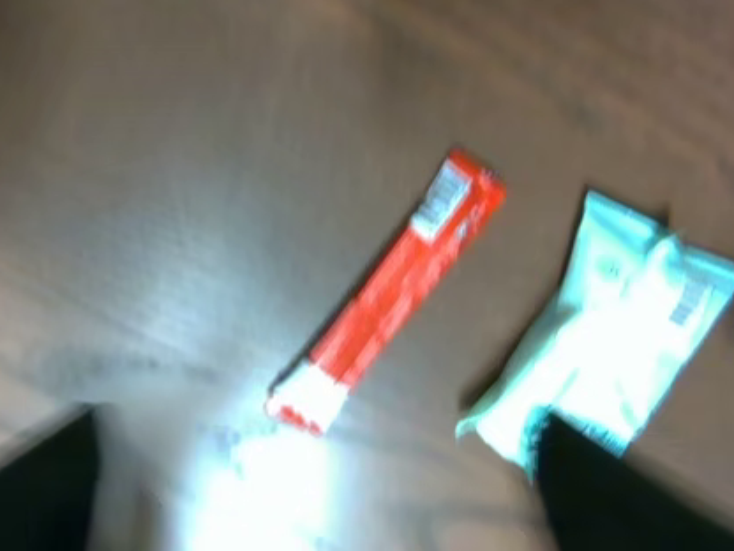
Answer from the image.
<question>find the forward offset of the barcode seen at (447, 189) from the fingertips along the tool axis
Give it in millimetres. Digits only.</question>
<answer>177</answer>
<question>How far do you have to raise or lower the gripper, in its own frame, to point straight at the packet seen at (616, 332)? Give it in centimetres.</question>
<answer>down 8.1</answer>
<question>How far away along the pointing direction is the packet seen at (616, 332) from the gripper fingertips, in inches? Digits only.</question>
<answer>5.6</answer>
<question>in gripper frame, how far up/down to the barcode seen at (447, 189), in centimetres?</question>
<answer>down 2.6</answer>
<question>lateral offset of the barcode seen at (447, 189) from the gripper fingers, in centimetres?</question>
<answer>right 6.2</answer>
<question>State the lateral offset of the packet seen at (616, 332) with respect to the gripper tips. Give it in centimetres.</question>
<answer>right 13.8</answer>
